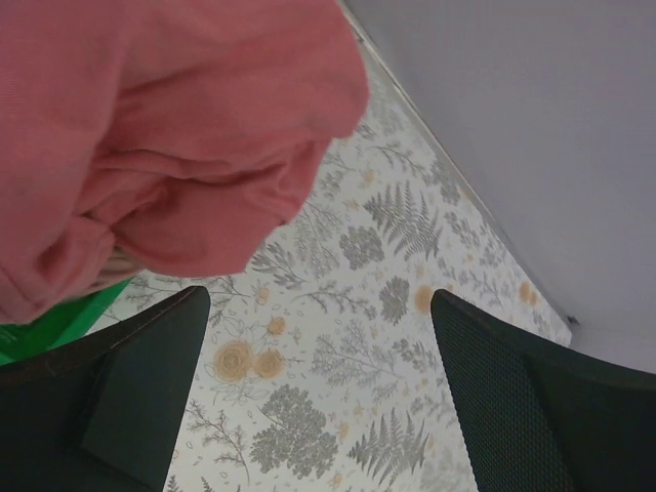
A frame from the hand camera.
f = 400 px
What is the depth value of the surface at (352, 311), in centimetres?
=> ~47.5 cm
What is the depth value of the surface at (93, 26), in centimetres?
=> ~13.2 cm
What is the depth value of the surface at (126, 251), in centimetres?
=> ~25.2 cm
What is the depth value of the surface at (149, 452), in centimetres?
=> ~10.2 cm
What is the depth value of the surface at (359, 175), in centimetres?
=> ~47.6 cm
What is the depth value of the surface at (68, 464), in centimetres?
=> ~7.1 cm
